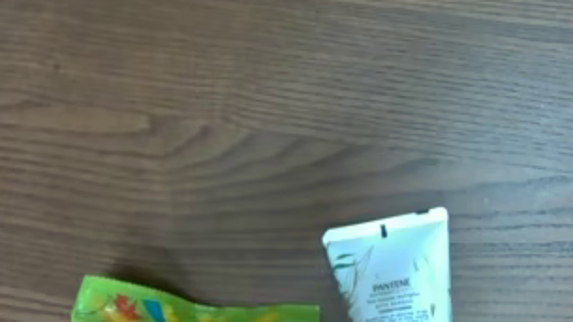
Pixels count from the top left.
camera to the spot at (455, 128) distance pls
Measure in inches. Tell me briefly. The camera is separated from the spot at (455, 128) by 15 inches.
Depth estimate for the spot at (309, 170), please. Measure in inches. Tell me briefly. The z-distance from the camera to the spot at (309, 170) is 15 inches.
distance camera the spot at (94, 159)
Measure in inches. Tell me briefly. In this image, the depth of the spot at (94, 159) is roughly 17 inches.
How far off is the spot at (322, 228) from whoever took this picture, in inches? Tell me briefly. The camera is separated from the spot at (322, 228) by 15 inches.
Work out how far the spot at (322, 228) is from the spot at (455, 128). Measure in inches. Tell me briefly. The distance from the spot at (322, 228) to the spot at (455, 128) is 4 inches.
